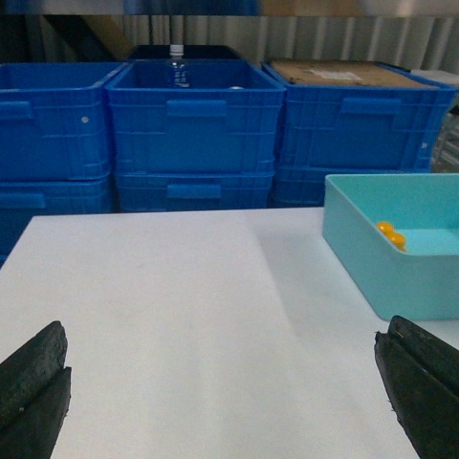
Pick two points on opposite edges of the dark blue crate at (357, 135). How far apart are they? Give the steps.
Actual size: about 15.7 cm
Edge pixels: (356, 167), (359, 87)
Size in the image = sqrt((359 - 356)^2 + (167 - 87)^2) = 80 px
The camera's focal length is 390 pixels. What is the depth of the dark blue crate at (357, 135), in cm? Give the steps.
Distance = focal length * actual size / size in the image = 390 * 15.7 / 80 = 76.5 cm
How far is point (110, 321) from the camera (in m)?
0.466
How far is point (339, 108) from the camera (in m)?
0.721
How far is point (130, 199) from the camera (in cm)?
78.2
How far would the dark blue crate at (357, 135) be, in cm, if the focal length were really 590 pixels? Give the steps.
Distance = focal length * actual size / size in the image = 590 * 15.7 / 80 = 115.8 cm
